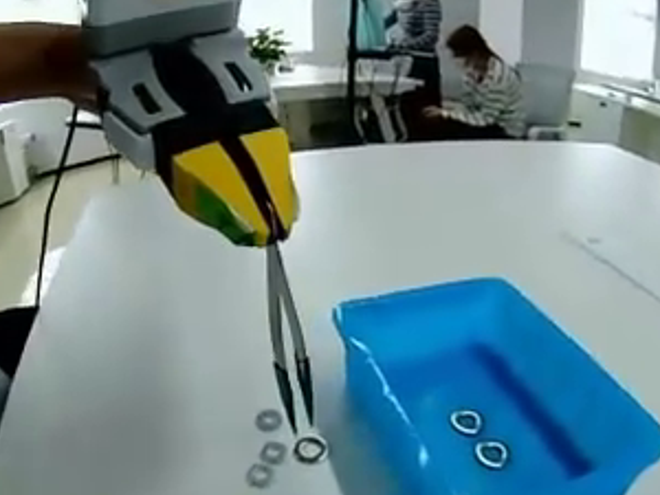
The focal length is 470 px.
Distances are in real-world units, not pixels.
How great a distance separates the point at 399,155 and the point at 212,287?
19.98 inches

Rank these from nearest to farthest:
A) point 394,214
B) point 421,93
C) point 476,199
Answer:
point 394,214 < point 476,199 < point 421,93

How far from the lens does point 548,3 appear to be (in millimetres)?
3532

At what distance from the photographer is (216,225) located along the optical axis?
18.2 centimetres

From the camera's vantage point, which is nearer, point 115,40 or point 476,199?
point 115,40

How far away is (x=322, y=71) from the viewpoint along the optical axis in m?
3.005

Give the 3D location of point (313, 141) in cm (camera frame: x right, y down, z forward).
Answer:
(-11.3, -69.9, 301.6)

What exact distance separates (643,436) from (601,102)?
3318 mm

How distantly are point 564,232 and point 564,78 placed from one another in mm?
2314

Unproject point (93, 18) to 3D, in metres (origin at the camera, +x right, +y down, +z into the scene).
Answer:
(-0.110, -0.112, 0.179)

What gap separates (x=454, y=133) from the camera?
7.443ft

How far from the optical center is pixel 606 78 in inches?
172.16

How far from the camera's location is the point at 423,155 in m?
0.826

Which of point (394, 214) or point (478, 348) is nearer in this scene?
point (478, 348)

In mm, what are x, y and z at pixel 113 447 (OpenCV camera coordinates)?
(-134, 115, 241)

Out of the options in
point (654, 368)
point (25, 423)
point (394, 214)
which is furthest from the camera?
point (394, 214)

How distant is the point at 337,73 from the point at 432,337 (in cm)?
263.3

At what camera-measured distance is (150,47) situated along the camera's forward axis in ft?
0.676

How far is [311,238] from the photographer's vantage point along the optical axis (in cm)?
49.5

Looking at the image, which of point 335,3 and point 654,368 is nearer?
point 654,368

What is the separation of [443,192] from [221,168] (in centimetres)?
49.8

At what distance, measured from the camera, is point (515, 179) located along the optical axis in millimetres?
702

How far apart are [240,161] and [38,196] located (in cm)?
423.0
